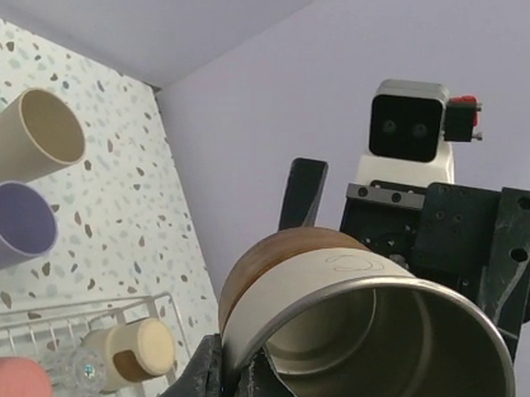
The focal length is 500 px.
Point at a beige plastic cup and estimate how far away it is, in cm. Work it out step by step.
Location: (23, 140)
Edges: (2, 111), (30, 180)
Size in pixels = sqrt((30 - 2)^2 + (180 - 111)^2) = 74 px
Actual size: about 7.5 cm
Distance = focal length * actual size / size in pixels = 500 * 7.5 / 74 = 50.7 cm
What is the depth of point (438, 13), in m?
0.835
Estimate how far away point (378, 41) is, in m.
0.880
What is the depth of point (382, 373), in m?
0.174
